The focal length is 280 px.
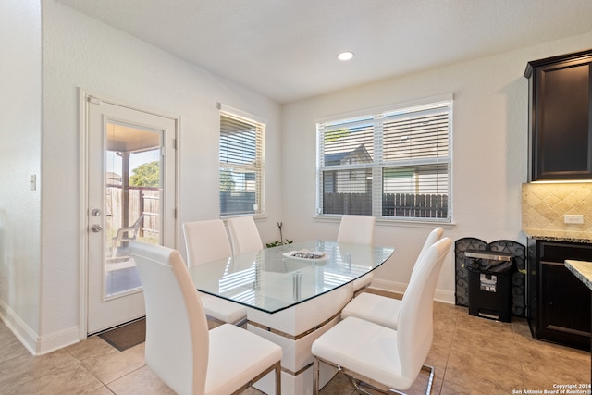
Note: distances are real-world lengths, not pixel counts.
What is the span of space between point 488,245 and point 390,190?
49.3 inches

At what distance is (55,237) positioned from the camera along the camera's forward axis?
2.25 meters

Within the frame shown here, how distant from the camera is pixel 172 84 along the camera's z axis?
3.06 metres

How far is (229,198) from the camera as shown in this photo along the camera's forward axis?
3814 mm

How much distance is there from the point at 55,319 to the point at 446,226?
153 inches

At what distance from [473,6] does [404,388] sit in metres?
2.72

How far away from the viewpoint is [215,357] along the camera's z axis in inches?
52.1

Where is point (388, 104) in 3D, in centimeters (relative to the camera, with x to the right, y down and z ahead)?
(121, -121, 368)

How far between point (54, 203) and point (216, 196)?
63.3 inches

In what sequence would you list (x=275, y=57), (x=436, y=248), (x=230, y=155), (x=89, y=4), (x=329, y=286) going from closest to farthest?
(x=436, y=248)
(x=329, y=286)
(x=89, y=4)
(x=275, y=57)
(x=230, y=155)

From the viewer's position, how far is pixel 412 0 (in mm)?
2174

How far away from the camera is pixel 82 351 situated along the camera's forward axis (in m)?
2.20

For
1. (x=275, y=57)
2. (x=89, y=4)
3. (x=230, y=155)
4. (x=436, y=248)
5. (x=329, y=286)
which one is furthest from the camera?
(x=230, y=155)

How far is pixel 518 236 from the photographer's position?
2.95 meters

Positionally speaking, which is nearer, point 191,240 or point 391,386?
point 391,386

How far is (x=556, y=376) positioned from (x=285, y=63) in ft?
11.8

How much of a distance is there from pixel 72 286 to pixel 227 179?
1972 millimetres

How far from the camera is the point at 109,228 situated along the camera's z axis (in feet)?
8.50

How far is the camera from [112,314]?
258cm

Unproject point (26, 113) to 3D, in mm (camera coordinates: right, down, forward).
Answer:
(-2280, -712, 2375)

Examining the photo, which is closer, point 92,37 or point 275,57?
point 92,37

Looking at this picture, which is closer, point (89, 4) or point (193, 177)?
point (89, 4)

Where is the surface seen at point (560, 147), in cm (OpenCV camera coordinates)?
(238, -45, 253)
